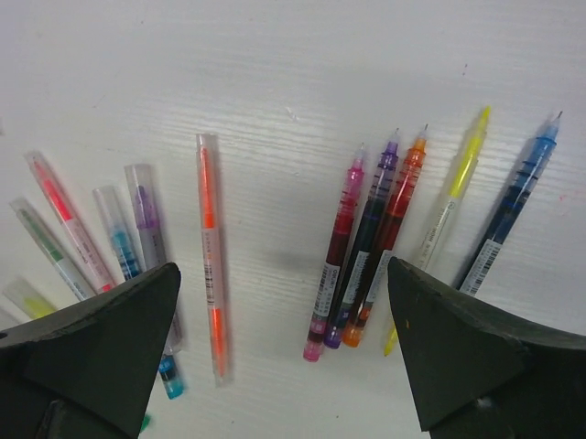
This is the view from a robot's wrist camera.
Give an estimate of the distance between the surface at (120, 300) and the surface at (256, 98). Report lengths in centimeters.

13.6 centimetres

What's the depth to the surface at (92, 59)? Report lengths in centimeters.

21.7 centimetres

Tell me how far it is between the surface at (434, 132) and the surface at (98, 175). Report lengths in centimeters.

20.0 centimetres

